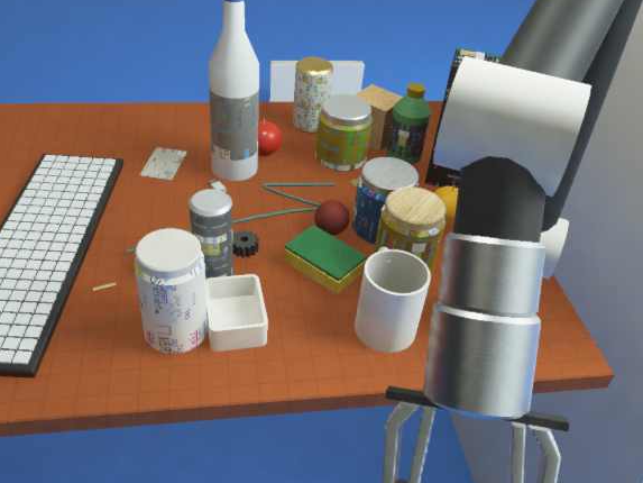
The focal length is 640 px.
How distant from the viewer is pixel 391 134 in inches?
43.80

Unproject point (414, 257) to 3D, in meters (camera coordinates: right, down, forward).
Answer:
(0.114, 0.020, 0.790)

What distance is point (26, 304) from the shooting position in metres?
0.791

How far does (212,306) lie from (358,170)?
1.300 feet

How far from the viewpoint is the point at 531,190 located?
15.07 inches

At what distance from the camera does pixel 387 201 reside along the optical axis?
839 mm

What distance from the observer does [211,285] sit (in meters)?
0.827

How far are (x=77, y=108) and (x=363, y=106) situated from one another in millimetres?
533

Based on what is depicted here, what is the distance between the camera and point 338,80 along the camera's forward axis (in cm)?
273.6

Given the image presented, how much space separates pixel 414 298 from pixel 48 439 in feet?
4.249

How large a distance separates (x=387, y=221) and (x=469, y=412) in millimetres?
471

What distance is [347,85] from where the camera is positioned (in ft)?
9.057

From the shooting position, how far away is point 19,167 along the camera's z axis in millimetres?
1030

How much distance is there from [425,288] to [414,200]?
0.143 metres

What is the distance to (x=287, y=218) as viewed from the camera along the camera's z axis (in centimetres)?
98.8

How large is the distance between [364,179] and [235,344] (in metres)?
0.298

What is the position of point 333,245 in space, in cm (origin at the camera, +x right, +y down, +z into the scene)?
(1.7, 0.5, 90.1)

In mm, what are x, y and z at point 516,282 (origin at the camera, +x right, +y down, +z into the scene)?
(115, 24, 380)
